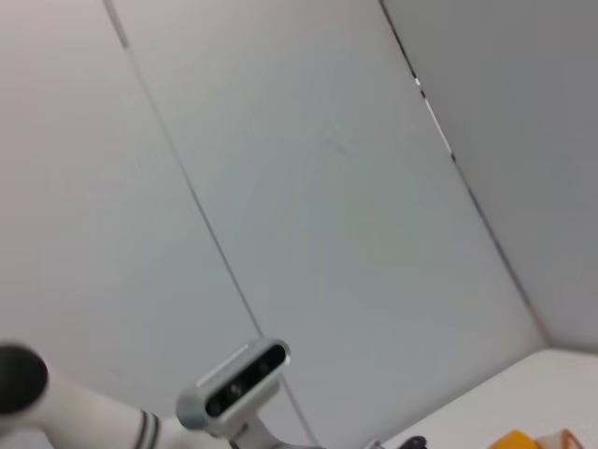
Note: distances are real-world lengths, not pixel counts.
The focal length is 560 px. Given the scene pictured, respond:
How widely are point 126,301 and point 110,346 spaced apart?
66mm

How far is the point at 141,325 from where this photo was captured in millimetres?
818

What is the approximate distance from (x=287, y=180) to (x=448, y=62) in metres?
0.29

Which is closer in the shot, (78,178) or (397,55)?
(78,178)

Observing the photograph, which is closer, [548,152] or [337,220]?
[548,152]

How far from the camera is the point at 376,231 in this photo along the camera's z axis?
2.948 ft

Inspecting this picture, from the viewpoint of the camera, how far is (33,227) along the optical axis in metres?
0.81

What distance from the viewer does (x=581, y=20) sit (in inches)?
23.24

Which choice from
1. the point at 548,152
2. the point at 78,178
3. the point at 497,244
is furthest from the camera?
the point at 497,244

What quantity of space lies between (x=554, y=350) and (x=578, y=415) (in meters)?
0.25

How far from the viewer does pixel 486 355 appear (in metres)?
0.91

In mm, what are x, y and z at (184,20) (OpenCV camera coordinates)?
(-185, -315, 874)

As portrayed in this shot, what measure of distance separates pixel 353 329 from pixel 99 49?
0.57 m

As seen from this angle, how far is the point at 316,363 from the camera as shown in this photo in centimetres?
86.0

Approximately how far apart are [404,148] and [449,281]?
227 millimetres

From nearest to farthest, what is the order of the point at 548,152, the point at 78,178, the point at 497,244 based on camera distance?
the point at 548,152, the point at 78,178, the point at 497,244

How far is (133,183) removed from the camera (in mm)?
836

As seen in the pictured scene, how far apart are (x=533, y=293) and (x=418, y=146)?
0.30 m

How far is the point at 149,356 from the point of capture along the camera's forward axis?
81.6 centimetres

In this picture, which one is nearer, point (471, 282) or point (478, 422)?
point (478, 422)

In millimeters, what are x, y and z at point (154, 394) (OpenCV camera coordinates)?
(-215, 240, 813)

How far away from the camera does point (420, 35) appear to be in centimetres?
87.1

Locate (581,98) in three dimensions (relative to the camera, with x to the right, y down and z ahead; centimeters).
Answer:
(31.0, -14.3, 64.1)
